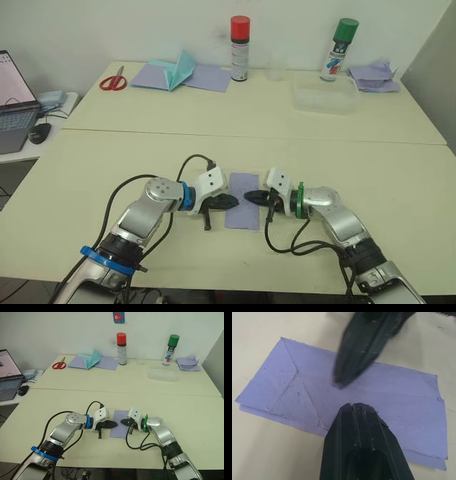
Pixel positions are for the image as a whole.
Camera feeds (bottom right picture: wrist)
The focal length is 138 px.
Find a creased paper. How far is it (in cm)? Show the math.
Pixel: (285, 387)
Edges: (257, 372), (446, 424)
Apparent size = √((446 - 257)² + (424 - 372)²) = 196 px
Real size ≈ 14.4 cm
Depth = focal length × real size / apparent size = 138 × 14.4 / 196 = 10.1 cm
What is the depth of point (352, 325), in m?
0.092
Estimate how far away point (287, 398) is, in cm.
9.6
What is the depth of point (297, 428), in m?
0.090
